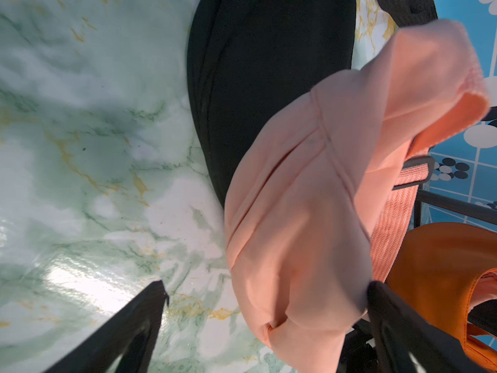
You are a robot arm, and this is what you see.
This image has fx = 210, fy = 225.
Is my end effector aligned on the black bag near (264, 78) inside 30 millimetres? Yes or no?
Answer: No
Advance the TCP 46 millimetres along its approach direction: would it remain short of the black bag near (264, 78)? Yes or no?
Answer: Yes
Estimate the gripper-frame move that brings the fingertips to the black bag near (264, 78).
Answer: 2 millimetres to the right / 76 millimetres up / 107 millimetres forward
